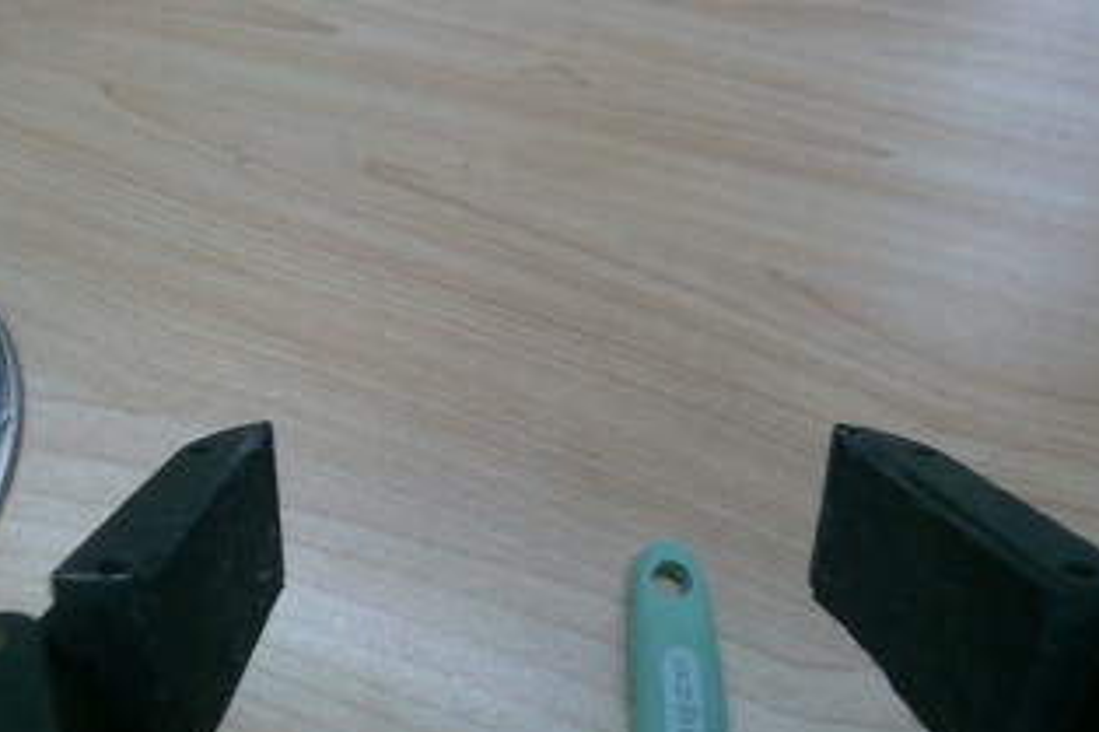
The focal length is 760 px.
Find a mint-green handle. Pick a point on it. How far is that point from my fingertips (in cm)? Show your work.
Where the fingertips would meet: pixel (541, 464), depth ≈ 11.2 cm
Mint-green handle: pixel (680, 726), depth ≈ 14.1 cm
Ahead = object depth − fingertip depth = 14.1 − 11.2 = 2.9 cm
Right of the fingertips ≈ 2.8 cm
Down from the fingertips ≈ 5.1 cm
Straight-line distance = √(ahead² + right² + down²) = √(2.9² + 2.8² + 5.1²) = 6.5 cm
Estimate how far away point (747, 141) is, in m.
0.226
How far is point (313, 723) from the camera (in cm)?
14.8
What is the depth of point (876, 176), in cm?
22.0
